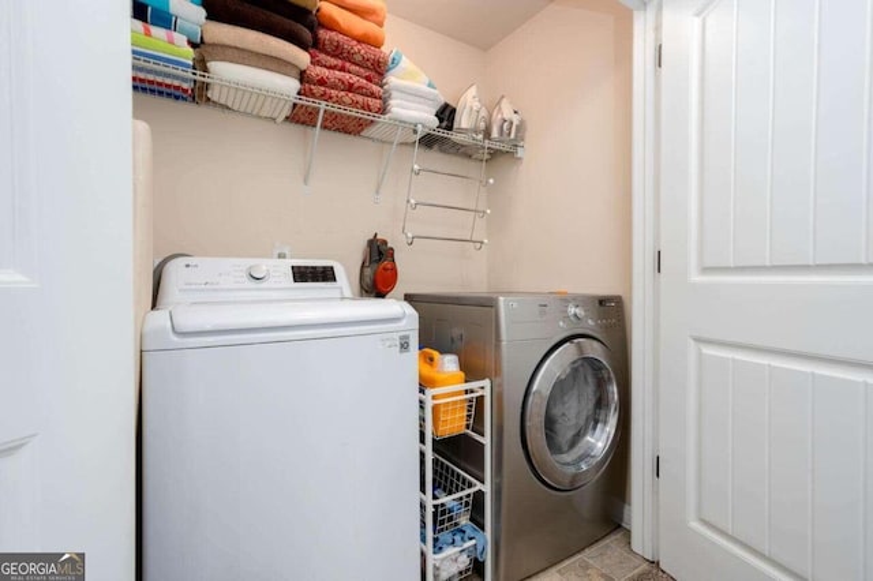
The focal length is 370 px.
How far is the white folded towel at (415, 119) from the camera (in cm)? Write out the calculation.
Edges: (386, 110), (438, 123)
Physical size across the view ≈ 24.7 cm
Size in the image = √((438 − 386)² + (123 − 110)²) = 54 px
Distance from the camera = focal length × physical size ÷ size in the image = 370 × 24.7 ÷ 54 = 169.2 cm
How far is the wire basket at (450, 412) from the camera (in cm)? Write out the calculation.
Edges: (447, 387), (447, 438)
Physical size across the view ≈ 18.1 cm
Size in the image = 438 − 387 = 51 px
Distance from the camera = focal length × physical size ÷ size in the image = 370 × 18.1 ÷ 51 = 131.3 cm
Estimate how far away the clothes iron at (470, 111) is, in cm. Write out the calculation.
Edges: (476, 84), (464, 134)
Physical size across the view ≈ 26.4 cm
Size in the image = √((476 − 464)² + (134 − 84)²) = 51 px
Distance from the camera = focal length × physical size ÷ size in the image = 370 × 26.4 ÷ 51 = 191.5 cm
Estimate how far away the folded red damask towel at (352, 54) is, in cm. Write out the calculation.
Edges: (315, 38), (388, 65)
Physical size across the view ≈ 31.4 cm
Size in the image = √((388 − 315)² + (65 − 38)²) = 78 px
Distance from the camera = focal length × physical size ÷ size in the image = 370 × 31.4 ÷ 78 = 148.9 cm
